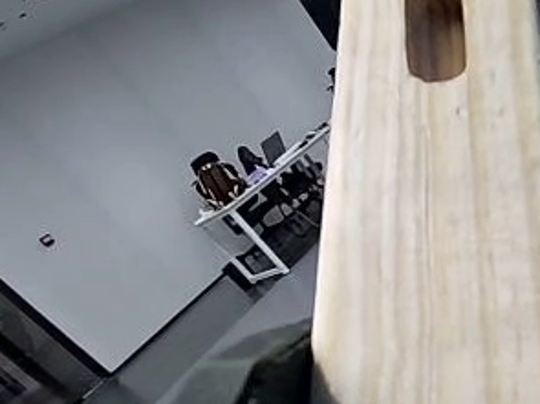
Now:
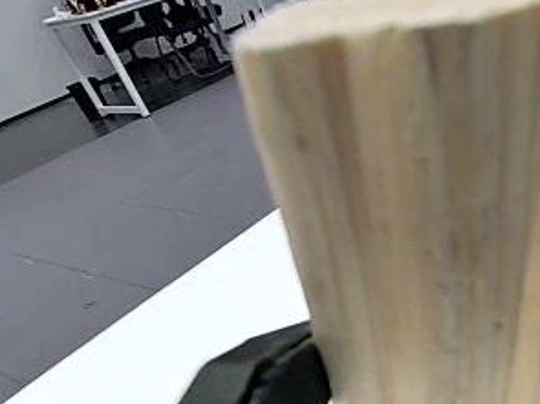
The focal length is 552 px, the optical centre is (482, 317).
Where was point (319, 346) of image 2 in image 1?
on the gripper
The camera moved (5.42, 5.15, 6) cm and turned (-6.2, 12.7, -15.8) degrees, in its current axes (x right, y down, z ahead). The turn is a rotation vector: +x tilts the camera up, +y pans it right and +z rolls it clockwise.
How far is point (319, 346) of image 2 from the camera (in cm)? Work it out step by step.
Match in image 1: it moves with the camera, so can't triangulate
Estimated depth ≈ 8.5 cm
